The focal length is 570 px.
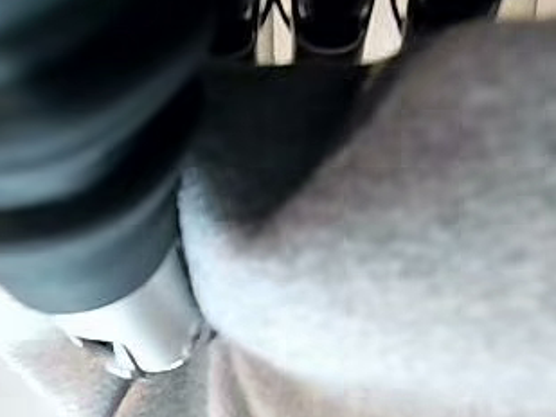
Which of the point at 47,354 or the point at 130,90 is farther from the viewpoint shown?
the point at 47,354

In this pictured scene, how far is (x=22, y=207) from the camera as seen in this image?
2.43 inches

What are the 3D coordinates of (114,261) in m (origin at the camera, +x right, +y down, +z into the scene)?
(-0.022, 0.007, 0.074)

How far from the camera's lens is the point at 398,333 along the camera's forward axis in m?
0.080

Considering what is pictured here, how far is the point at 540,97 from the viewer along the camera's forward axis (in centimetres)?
7.0

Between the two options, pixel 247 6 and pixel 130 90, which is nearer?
pixel 130 90

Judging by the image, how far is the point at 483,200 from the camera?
0.074 m

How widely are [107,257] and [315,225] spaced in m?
0.029

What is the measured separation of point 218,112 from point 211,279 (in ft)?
0.084

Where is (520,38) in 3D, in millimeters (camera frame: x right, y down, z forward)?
(26, -18, 69)

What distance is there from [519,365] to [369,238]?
25 millimetres

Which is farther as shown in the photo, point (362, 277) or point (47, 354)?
point (47, 354)

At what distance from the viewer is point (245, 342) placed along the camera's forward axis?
9.3cm

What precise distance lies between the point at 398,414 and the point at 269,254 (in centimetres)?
3.1

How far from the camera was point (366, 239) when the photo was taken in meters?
0.078

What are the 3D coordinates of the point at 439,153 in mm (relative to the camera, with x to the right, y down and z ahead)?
(20, -6, 75)

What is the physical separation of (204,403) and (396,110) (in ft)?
0.203

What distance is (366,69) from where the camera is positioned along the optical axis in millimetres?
90

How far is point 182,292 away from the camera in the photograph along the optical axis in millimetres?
92

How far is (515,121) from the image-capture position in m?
0.071

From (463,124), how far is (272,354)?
44 millimetres
